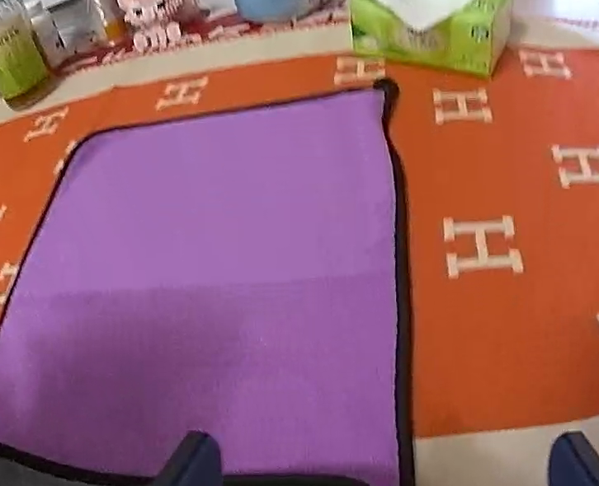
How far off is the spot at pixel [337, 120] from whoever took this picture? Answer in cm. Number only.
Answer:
38.8
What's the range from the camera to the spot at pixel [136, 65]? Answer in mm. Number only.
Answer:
549
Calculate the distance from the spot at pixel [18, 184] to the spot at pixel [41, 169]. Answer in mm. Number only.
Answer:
28
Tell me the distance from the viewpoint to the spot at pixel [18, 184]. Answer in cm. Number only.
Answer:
44.5
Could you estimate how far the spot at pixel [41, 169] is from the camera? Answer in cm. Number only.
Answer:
45.2
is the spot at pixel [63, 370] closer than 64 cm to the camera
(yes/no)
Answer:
Yes
